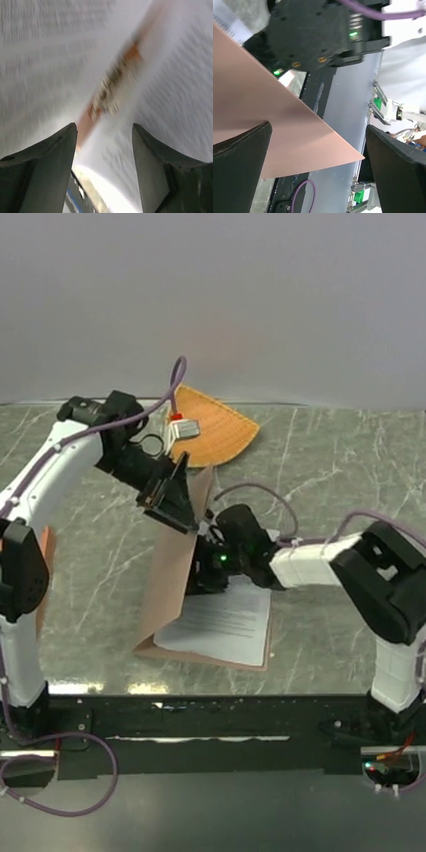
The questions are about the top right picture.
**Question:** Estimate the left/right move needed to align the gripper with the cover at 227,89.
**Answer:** left by 6.0 centimeters

